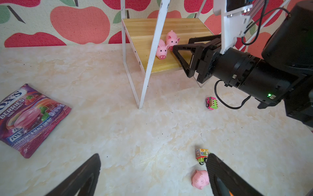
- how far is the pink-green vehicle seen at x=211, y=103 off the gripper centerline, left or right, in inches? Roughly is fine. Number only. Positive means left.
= -9
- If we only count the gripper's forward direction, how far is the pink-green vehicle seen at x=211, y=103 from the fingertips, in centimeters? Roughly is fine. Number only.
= 29
